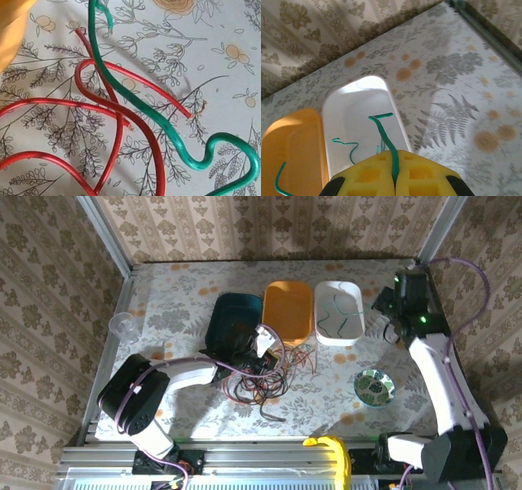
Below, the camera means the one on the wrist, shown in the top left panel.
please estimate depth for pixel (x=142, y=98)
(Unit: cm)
20.7 centimetres

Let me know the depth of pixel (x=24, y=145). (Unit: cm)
16.5 centimetres

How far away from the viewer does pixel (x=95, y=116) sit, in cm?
18.9 centimetres

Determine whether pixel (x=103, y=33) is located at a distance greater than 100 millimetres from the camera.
Yes

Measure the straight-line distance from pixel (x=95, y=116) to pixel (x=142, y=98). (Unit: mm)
35 millimetres

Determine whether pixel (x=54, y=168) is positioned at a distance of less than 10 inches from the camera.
Yes

